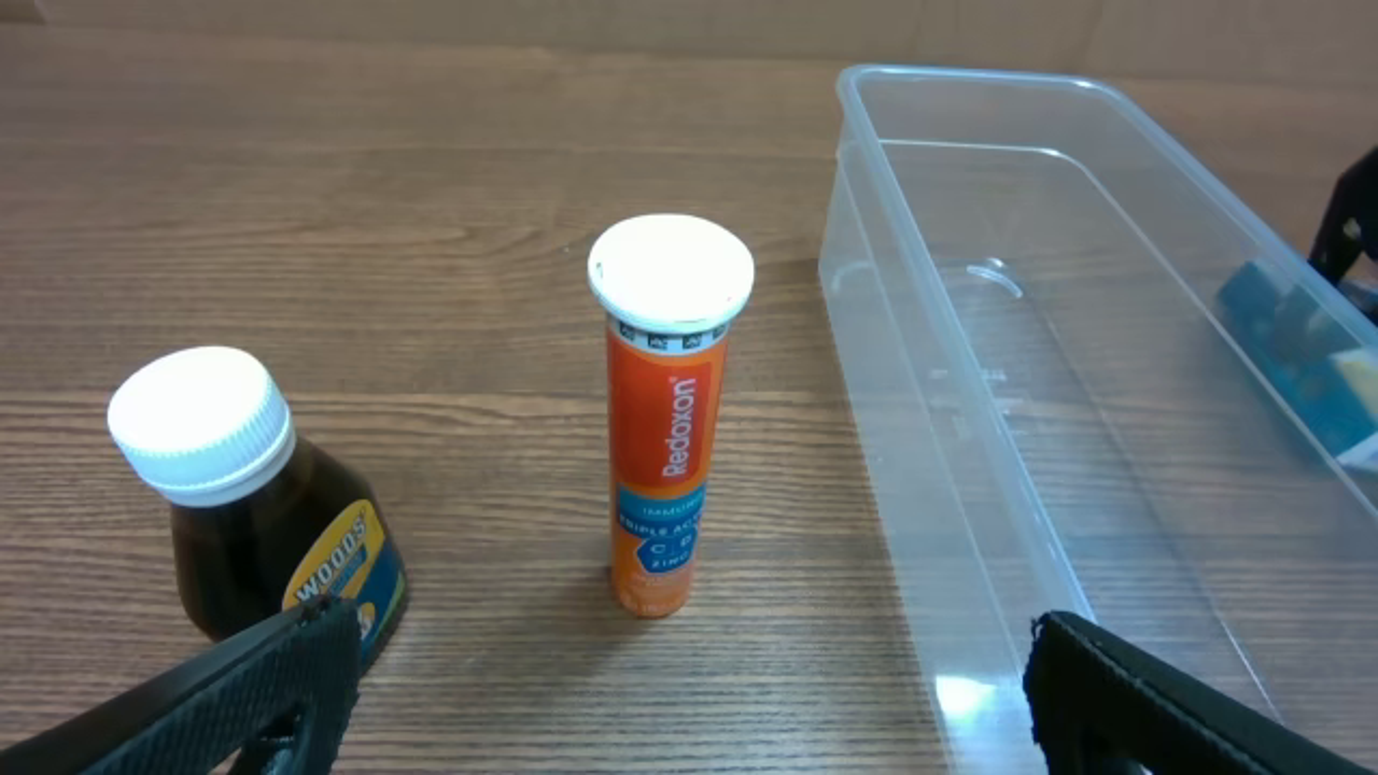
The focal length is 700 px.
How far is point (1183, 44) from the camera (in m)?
0.574
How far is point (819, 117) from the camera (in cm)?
49.5
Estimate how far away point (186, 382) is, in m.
0.143
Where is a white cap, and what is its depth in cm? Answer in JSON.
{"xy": [199, 418], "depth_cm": 13.7}
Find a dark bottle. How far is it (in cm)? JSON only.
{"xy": [280, 528], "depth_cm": 16.0}
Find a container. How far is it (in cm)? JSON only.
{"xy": [1103, 347], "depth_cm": 31.8}
